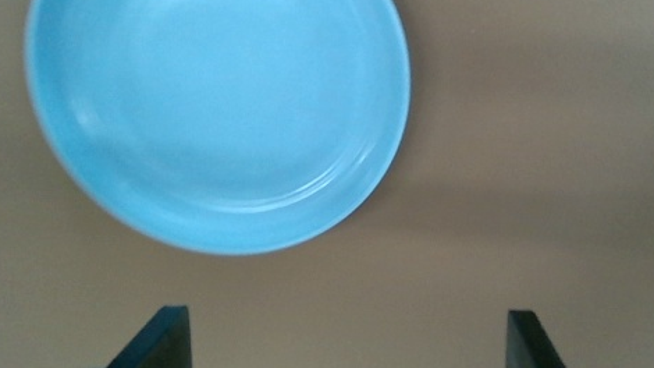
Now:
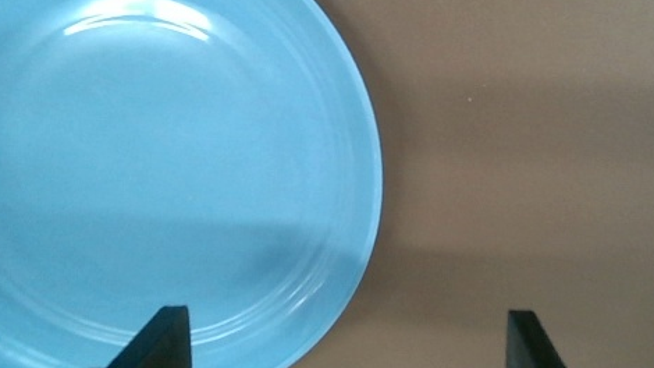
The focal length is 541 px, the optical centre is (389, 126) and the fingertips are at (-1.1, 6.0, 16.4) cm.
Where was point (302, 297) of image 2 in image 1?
[344, 178]
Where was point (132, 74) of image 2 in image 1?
[224, 11]
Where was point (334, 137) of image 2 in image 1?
[374, 61]
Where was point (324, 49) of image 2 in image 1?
out of view
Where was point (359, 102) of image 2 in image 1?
[395, 34]
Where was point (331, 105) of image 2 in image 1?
[373, 36]
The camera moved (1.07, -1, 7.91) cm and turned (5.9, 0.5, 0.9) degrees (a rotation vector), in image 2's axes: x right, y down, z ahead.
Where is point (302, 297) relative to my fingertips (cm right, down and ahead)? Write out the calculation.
Same point in image 1: (344, 178)
Lens distortion: small
With the camera's turn undone = (344, 178) rotated by (-5.9, -0.5, -0.9) degrees = (340, 236)
Parallax in y = 236 − 297 = -61 px
Pixels from centre = 236 − 126 = 110 px
Depth = (focal length × move down − pixels from centre × move ahead) / parallax = (541 × (-1) − 110 × 7.91) / (-61) = (-541 − 870.1) / (-61) = -1411.1 / (-61) = 23.1 cm
Right of the camera = (x − centre x) × depth / focal length = (302 − 389) × 23.1 / 541 = -3.7 cm
Down from the camera = (y − centre y) × depth / focal length = (297 − 126) × 23.1 / 541 = 7.3 cm
Offset = (right, down, depth) − fingertips = (-3.7, 7.3, 23.1) − (-1.1, 6.0, 16.4) = (-2.6, 1.3, 6.7) cm
Between the fingers? no
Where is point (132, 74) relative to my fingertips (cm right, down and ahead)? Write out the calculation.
Same point in image 1: (224, 11)
Lens distortion: small
With the camera's turn undone = (224, 11) rotated by (-5.9, -0.5, -0.9) degrees = (220, 71)
Parallax in x = 220 − 132 = 88 px
Pixels from centre = 220 − 389 = -169 px
Depth = (focal length × move right − pixels from centre × move ahead) / parallax = (541 × 1.07 − (-169) × 7.91) / 88 = (578.87 − (-1336.79)) / 88 = 1915.66 / 88 = 21.8 cm
Right of the camera = (x − centre x) × depth / focal length = (132 − 389) × 21.8 / 541 = -10.4 cm
Down from the camera = (y − centre y) × depth / focal length = (74 − 126) × 21.8 / 541 = -2.1 cm
Offset = (right, down, depth) − fingertips = (-10.4, -2.1, 21.8) − (-1.1, 6.0, 16.4) = (-9.3, -8.1, 5.4) cm
Between the fingers? no
